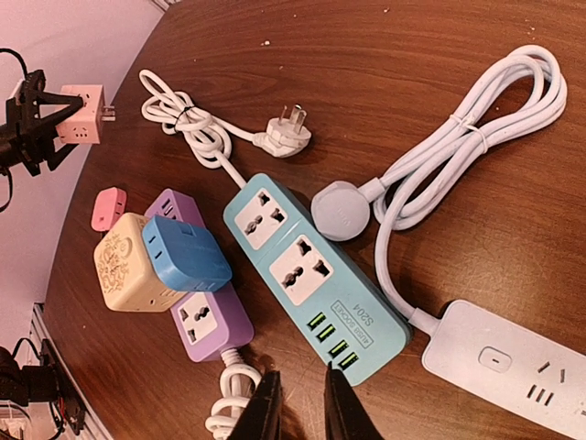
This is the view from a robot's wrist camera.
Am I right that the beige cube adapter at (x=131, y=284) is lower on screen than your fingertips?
no
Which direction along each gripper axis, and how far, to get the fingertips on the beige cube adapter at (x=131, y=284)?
left 4.4 in / down 1.0 in / forward 3.4 in
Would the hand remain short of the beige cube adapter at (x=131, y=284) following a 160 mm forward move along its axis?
no
